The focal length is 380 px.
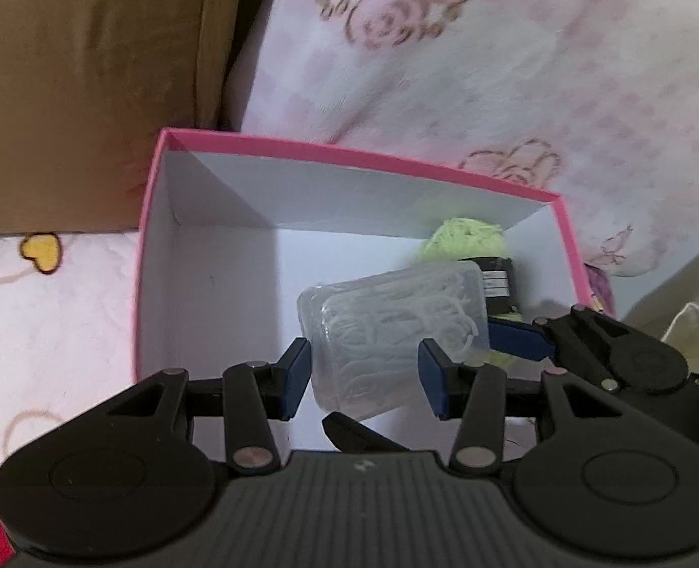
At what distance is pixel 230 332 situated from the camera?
249 millimetres

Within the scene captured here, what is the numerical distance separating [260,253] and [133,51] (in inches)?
6.72

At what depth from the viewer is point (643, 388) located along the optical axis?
11.8 cm

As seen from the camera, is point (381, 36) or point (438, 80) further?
point (438, 80)

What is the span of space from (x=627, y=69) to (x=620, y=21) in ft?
0.14

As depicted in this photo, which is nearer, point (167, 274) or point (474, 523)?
point (474, 523)

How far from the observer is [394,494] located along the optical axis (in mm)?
54

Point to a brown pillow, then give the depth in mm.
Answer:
[78,87], 121 mm

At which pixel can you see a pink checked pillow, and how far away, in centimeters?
[511,56], 16.3 centimeters

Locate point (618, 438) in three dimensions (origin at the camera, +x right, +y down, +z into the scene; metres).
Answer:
(0.052, 0.032, 0.056)

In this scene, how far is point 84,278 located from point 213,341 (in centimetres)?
10.4

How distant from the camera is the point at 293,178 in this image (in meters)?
0.21

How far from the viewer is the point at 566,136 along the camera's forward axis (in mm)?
226

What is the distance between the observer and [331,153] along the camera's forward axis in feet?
0.64

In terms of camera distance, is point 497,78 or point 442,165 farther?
point 442,165

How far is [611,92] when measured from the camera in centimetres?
18.6

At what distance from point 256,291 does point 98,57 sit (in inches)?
7.26

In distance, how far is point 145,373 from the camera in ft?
0.46

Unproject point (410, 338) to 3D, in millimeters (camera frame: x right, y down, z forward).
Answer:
(26, 23, 159)

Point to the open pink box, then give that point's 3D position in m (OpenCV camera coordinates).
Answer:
(356, 157), at (0.004, -0.070, 0.202)
